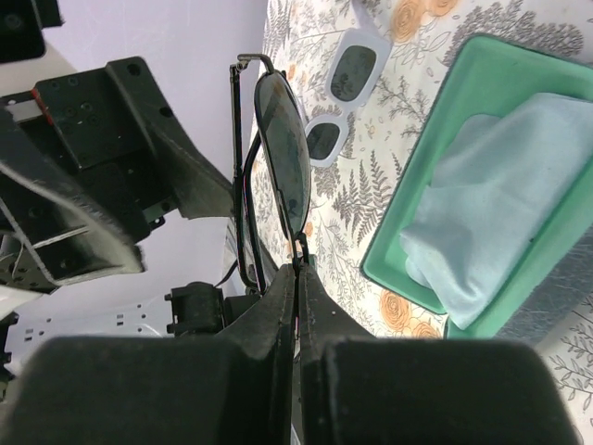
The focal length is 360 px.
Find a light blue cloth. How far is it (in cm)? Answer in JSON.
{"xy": [507, 169], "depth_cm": 19.0}
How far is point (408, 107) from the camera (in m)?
0.288
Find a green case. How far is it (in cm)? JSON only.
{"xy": [495, 74], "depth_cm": 17.7}
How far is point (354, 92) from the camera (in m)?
0.330
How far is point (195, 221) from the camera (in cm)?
80.9
